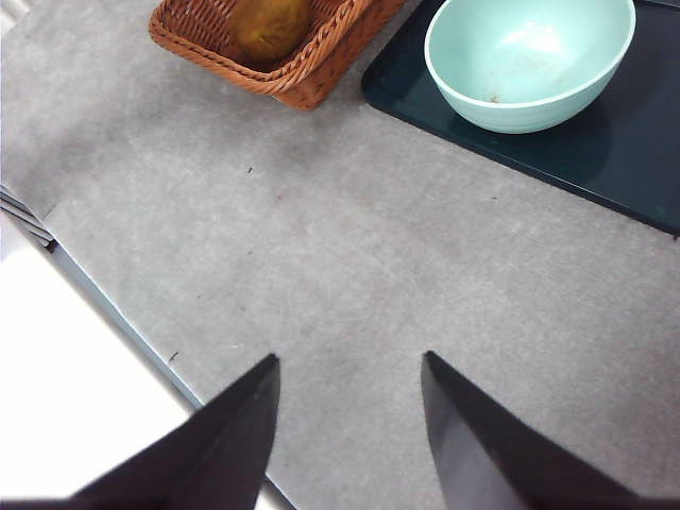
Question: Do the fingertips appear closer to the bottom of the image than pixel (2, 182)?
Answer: Yes.

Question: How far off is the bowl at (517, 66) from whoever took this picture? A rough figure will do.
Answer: Roughly 35 cm.

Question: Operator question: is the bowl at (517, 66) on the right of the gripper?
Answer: Yes.

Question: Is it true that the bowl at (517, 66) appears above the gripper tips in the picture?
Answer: Yes.

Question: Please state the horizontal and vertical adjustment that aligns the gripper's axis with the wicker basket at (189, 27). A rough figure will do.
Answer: Left 15 cm / up 11 cm.

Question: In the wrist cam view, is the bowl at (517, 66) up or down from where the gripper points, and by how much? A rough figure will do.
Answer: Up 7 cm.

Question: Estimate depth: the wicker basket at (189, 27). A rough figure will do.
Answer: Roughly 44 cm.

